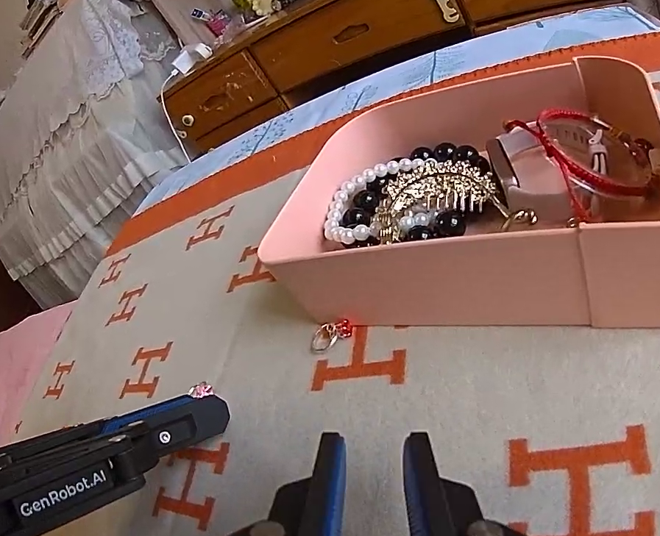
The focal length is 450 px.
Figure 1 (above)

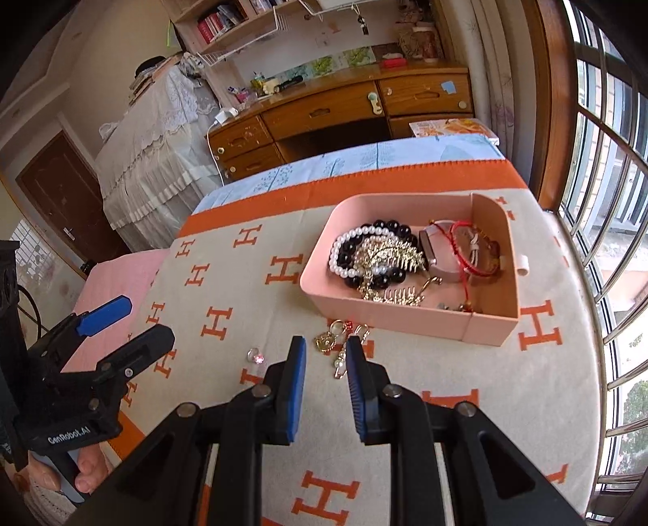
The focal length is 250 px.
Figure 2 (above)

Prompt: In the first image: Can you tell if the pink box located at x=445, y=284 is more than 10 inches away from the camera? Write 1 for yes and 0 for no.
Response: 0

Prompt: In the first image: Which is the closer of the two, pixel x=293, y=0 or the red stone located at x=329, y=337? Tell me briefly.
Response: The red stone located at x=329, y=337 sits closer.

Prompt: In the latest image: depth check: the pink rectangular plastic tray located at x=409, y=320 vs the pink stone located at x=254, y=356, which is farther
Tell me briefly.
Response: The pink stone is deeper.

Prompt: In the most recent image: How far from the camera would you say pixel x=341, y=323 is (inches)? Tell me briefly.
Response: About 9.0 inches.

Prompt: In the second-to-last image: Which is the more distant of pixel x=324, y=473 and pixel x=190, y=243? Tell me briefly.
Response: It's pixel x=190, y=243.

